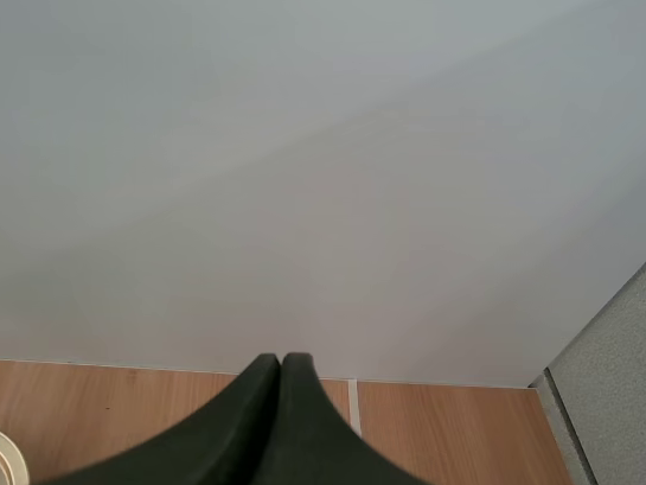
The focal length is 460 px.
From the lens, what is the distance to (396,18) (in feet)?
0.940

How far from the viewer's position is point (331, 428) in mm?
75

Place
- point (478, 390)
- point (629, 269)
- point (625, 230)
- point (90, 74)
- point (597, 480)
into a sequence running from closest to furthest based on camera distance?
point (90, 74) → point (625, 230) → point (629, 269) → point (597, 480) → point (478, 390)

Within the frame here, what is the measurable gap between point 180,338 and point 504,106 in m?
0.411

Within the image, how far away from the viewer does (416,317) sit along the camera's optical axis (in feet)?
1.680

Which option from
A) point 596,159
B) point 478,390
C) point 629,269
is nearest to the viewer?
point 596,159

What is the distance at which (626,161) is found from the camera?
1.215 feet

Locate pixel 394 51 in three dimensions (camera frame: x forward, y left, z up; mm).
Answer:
(301, -47, 126)

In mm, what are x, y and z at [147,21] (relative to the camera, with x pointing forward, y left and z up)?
(284, 108, 136)

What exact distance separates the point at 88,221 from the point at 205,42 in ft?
0.648

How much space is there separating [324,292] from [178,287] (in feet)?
0.481

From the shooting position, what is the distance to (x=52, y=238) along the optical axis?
0.413 meters

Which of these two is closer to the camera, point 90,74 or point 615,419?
point 90,74

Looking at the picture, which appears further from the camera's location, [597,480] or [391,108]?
[597,480]

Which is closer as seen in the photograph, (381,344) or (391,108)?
(391,108)

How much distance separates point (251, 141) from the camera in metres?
0.347

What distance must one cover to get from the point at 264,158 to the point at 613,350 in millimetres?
442

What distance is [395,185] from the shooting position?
38.0cm

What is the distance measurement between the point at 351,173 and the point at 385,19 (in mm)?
120

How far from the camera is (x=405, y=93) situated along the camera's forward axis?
323 millimetres

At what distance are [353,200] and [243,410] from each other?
31.9 cm

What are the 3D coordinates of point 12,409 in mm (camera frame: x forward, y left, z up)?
(512, 344, -185)

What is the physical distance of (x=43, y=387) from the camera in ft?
1.754
